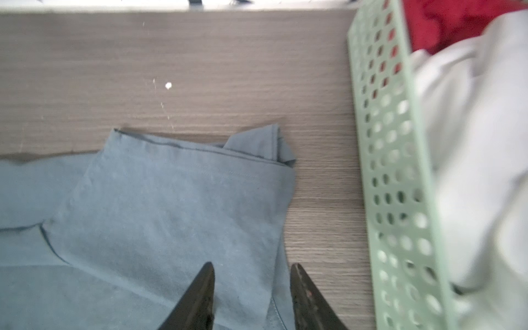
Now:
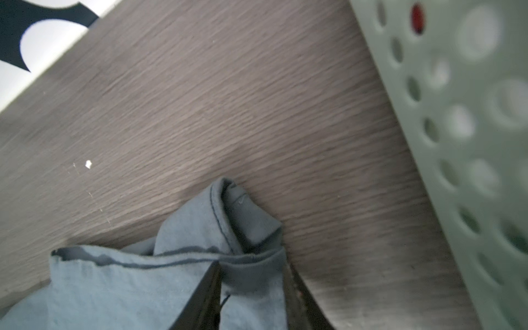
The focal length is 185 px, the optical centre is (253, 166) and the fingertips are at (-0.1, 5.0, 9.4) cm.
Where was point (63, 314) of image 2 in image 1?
[103, 176]
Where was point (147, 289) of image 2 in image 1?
[211, 166]
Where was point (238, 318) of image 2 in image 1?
[262, 196]
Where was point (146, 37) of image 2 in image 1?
[244, 37]
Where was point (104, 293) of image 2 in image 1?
[163, 166]
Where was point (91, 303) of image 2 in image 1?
[142, 172]
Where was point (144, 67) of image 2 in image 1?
[238, 51]
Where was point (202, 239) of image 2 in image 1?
[255, 150]
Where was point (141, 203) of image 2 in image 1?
[206, 124]
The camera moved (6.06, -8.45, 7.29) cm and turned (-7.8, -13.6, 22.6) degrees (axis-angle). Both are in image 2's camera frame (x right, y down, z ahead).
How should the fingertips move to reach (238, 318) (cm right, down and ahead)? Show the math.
In image 1: (262, 196)
Lens distortion: small
Without the rotation = (262, 196) rotated by (7.8, 13.6, -22.6) degrees = (312, 157)
Shift in y = 157 - 318 = -161 px
Pixels from centre = 157 - 166 = -9 px
Depth = (focal length * move down - pixels from centre * move ahead) / shift = (185 * (-8.45) - (-9) * 7.29) / (-161) = (-1563.25 - (-65.61)) / (-161) = -1497.64 / (-161) = 9.3 cm
Right of the camera ≈ -0.8 cm
Down from the camera ≈ 7.1 cm
Offset = (right, down, depth) - fingertips = (-0.8, 7.1, 9.3) - (-0.1, 5.0, 9.4) = (-0.7, 2.1, -0.1) cm
Between the fingers? maybe
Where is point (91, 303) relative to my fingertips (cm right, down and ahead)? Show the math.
In image 1: (142, 172)
Lens distortion: small
Without the rotation = (142, 172) rotated by (7.8, 13.6, -22.6) degrees = (200, 178)
Shift in y = 178 - 303 = -125 px
Pixels from centre = 178 - 166 = 12 px
Depth = (focal length * move down - pixels from centre * move ahead) / shift = (185 * (-8.45) - 12 * 7.29) / (-125) = (-1563.25 - 87.48) / (-125) = -1650.73 / (-125) = 13.2 cm
Right of the camera ≈ -11.6 cm
Down from the camera ≈ 9.2 cm
Offset = (right, down, depth) - fingertips = (-11.6, 9.2, 13.2) - (-0.1, 5.0, 9.4) = (-11.5, 4.2, 3.8) cm
Between the fingers? no
